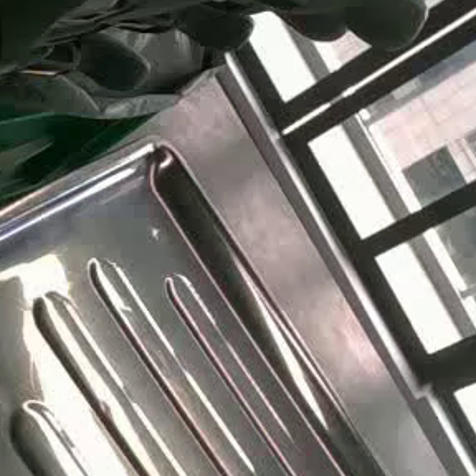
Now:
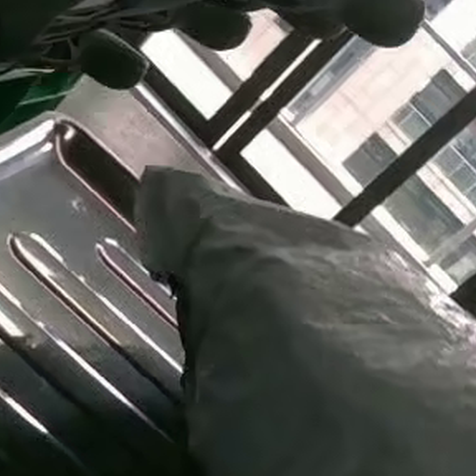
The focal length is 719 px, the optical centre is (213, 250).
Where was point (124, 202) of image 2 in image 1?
[200, 238]
